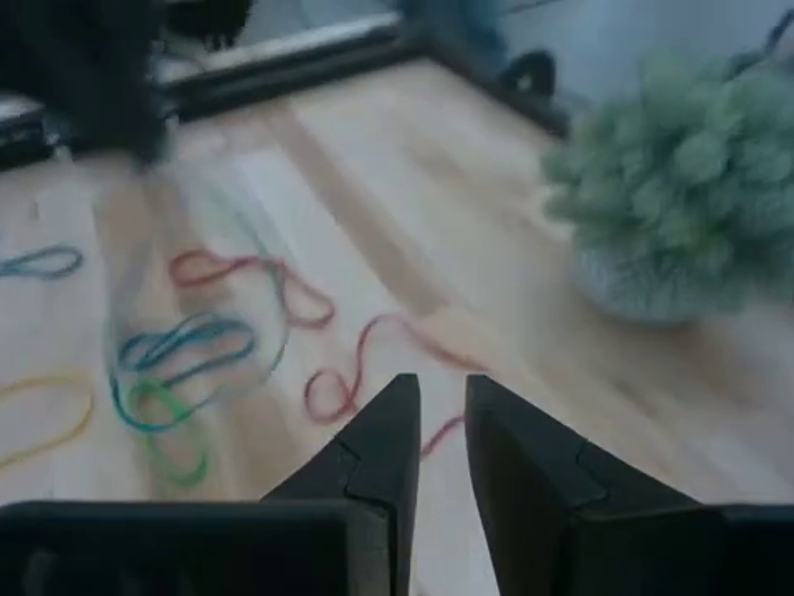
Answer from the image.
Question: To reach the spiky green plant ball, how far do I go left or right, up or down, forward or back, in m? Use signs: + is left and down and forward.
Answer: [-0.132, -0.020, 0.151]

